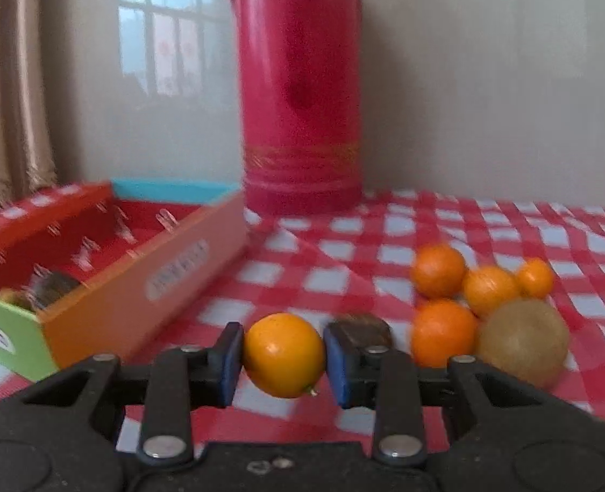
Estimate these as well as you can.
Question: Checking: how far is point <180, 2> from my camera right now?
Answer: 53.2 centimeters.

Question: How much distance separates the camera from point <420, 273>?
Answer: 27.1 centimeters.

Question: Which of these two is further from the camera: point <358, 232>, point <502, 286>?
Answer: Point <358, 232>.

